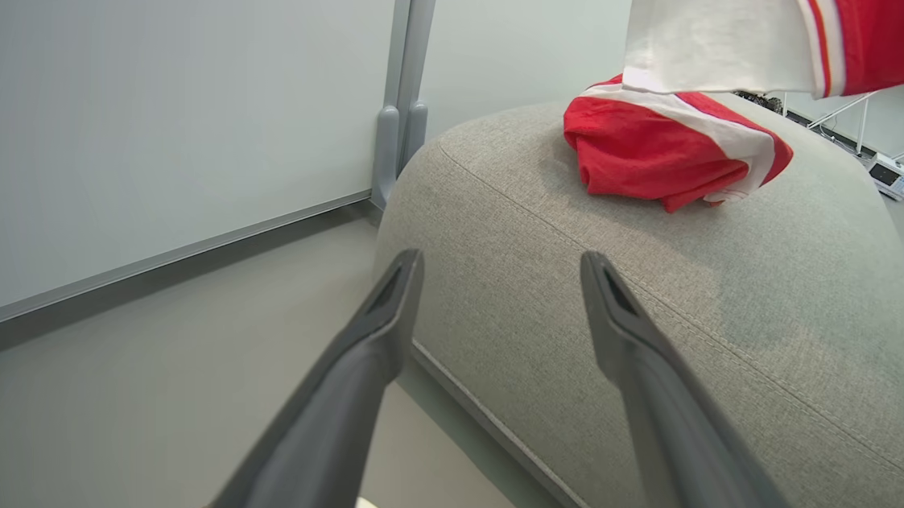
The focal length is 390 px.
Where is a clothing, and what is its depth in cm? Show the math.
Pixel: (659, 154)
Endpoints: (564, 124), (777, 173)
Apparent span = √((777 − 564)² + (173 − 124)²) = 219 px
Actual span ≈ 19.1 cm
Distance = focal length × actual span ÷ apparent span = 390 × 19.1 ÷ 219 = 34.0 cm
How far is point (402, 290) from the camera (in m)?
0.090
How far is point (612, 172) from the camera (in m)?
0.329
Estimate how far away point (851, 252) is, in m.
0.387
